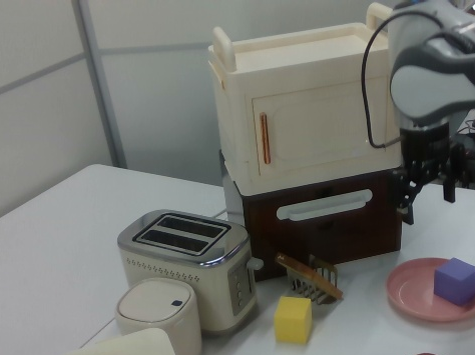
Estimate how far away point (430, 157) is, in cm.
94.3
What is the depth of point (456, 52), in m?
0.757
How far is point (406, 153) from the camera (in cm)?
96.1
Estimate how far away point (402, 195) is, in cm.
97.3
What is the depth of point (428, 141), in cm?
92.9
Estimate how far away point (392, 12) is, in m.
0.855
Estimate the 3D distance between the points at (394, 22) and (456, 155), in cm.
25.8
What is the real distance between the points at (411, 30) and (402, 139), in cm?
17.6
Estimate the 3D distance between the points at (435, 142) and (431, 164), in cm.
5.7
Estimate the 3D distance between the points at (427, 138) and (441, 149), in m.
0.032
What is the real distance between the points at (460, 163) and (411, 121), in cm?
15.2
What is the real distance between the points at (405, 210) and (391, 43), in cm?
26.9
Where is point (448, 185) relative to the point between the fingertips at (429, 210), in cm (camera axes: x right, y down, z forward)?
3.1, -4.2, -0.4
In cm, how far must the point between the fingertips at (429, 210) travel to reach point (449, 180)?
6.0
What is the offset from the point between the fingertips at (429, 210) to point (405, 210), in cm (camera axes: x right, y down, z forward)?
-5.0, 0.2, -3.9
